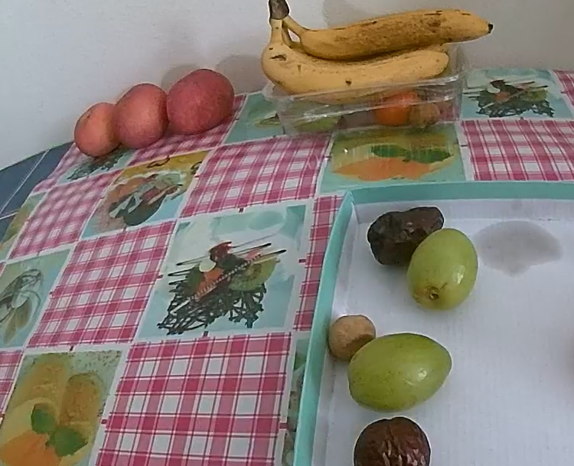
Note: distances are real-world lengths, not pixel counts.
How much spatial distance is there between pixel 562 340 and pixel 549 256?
6.5cm

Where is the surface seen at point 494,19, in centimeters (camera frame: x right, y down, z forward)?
(21.7, -26.0, 46.6)

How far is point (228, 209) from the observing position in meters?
0.394

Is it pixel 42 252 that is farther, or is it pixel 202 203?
pixel 42 252

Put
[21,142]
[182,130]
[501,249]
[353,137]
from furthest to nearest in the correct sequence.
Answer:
[21,142]
[182,130]
[353,137]
[501,249]

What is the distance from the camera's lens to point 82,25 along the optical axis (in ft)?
1.891

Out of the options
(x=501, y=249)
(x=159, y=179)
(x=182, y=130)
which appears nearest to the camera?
(x=501, y=249)

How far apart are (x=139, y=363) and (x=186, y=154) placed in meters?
0.266

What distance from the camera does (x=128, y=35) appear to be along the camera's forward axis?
1.897 feet

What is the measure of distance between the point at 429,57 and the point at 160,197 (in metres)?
0.279

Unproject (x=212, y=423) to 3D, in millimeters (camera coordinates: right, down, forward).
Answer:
(-46, 106, 253)

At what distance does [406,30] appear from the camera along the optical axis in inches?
15.90

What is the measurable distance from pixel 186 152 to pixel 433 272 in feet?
1.142

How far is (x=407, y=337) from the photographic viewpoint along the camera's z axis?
221 mm

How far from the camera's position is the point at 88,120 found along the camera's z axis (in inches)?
22.37

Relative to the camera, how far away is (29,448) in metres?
0.279

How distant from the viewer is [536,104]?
1.392ft

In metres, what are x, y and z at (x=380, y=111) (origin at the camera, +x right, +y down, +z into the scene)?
(0.082, -0.116, 0.426)

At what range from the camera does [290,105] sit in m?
0.419

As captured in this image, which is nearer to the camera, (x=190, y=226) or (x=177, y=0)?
(x=190, y=226)

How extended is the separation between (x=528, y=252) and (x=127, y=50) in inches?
22.12

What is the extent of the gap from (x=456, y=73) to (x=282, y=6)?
0.599 ft

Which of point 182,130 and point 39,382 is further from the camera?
point 182,130
